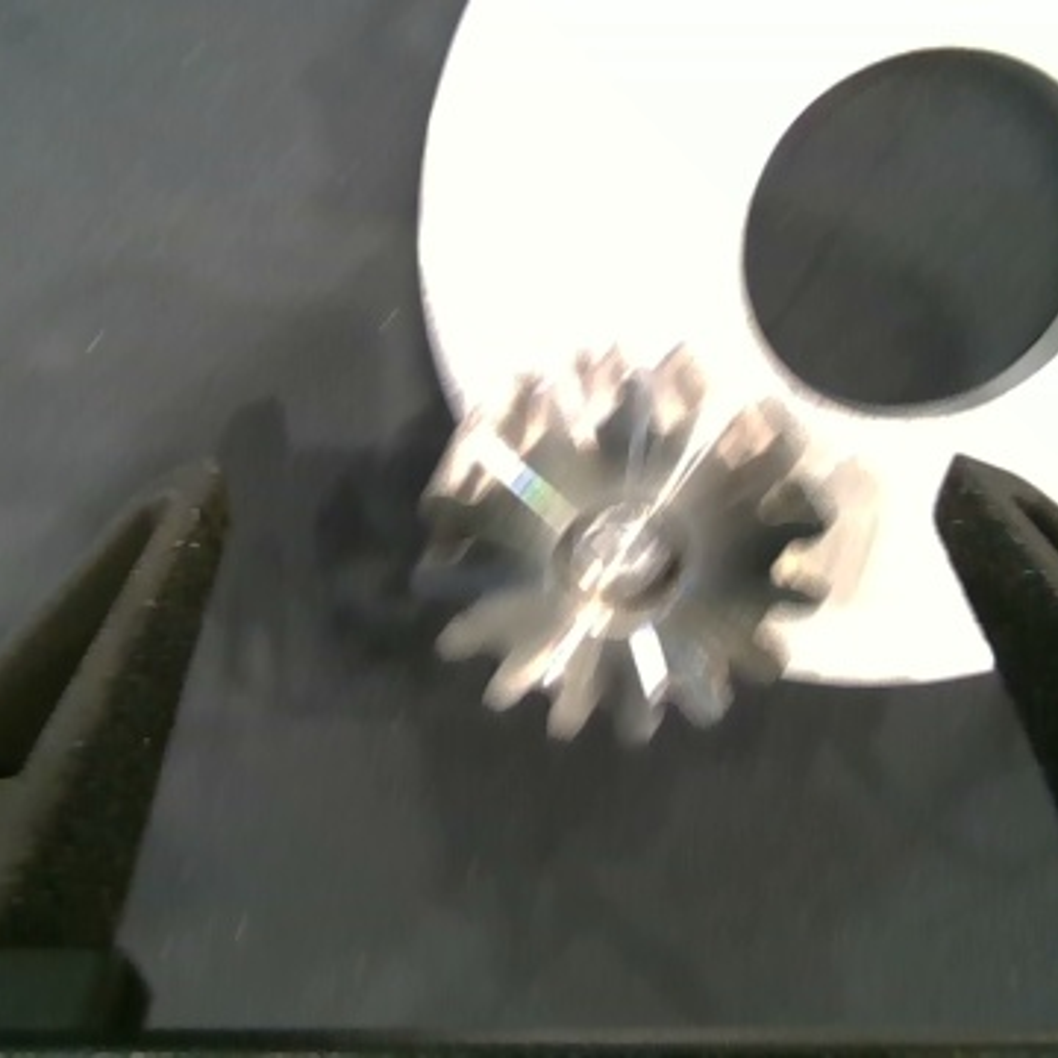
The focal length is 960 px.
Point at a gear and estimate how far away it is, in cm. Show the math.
Position in the image: (621, 509)
Endpoints: (430, 545), (803, 545)
Apparent size = 803 - 430 = 373 px
Actual size ≈ 4.8 cm
Depth = focal length × actual size / apparent size = 960 × 4.8 / 373 = 12.4 cm
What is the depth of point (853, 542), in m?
0.113
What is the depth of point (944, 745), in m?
0.172
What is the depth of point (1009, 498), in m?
0.110
